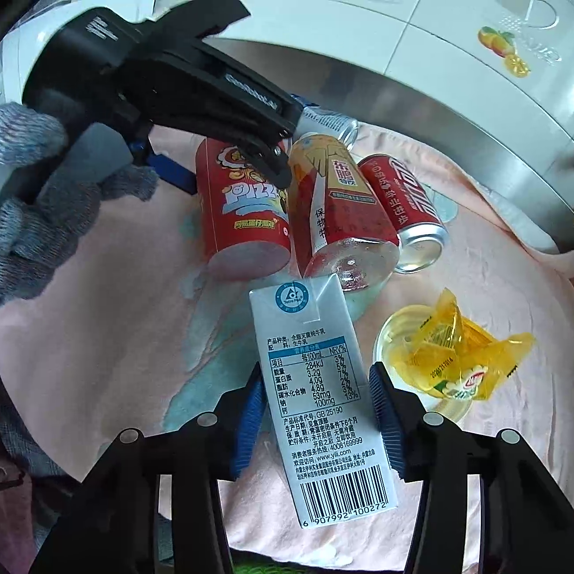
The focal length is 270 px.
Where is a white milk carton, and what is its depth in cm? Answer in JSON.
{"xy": [319, 398], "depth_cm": 10.2}
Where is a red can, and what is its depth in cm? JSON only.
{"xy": [411, 208], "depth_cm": 19.3}
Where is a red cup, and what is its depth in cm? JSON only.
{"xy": [240, 212], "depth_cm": 15.0}
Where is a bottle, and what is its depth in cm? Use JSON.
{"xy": [340, 212], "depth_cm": 16.5}
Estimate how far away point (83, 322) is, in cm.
13.9
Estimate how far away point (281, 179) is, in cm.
16.1
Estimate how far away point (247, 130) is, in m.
0.106
